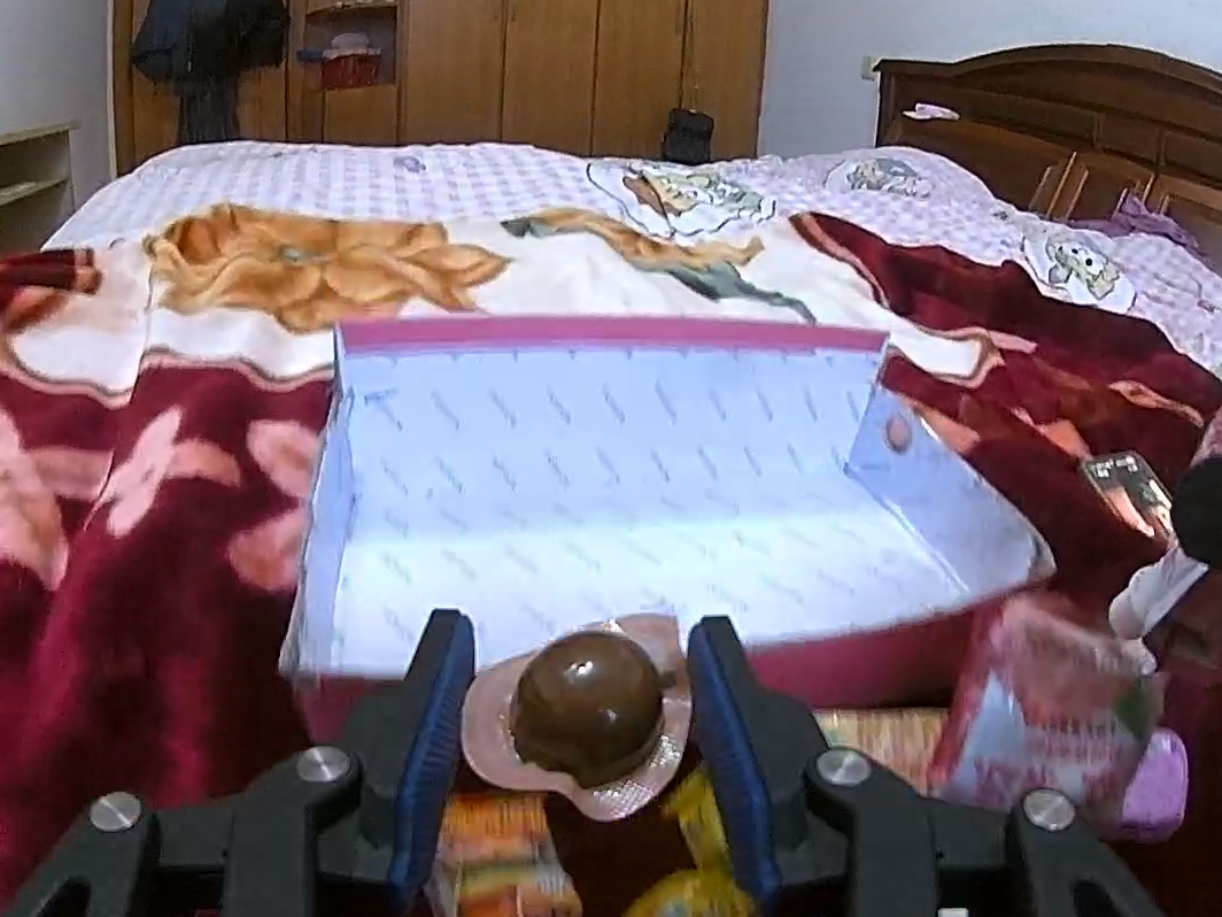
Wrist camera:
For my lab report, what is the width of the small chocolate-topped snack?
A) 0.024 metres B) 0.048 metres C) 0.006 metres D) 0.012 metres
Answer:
A
